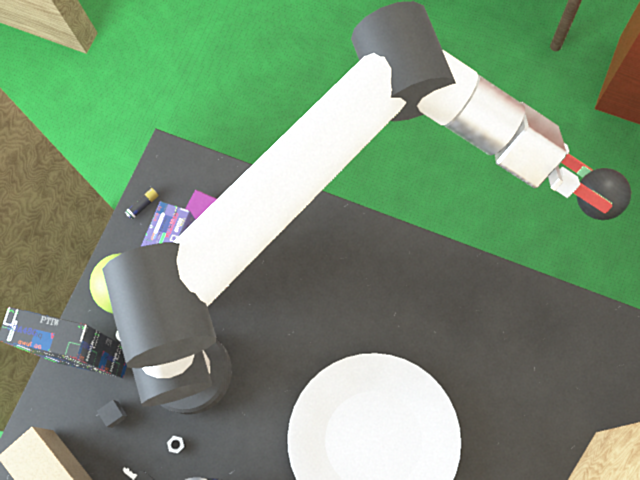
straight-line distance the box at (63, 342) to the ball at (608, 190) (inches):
24.1
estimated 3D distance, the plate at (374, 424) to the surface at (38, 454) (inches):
16.2
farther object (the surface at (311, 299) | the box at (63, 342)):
surface at (311, 299)
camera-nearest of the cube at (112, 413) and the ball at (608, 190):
ball
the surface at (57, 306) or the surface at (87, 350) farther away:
surface at (57, 306)
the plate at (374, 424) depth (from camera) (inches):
41.7
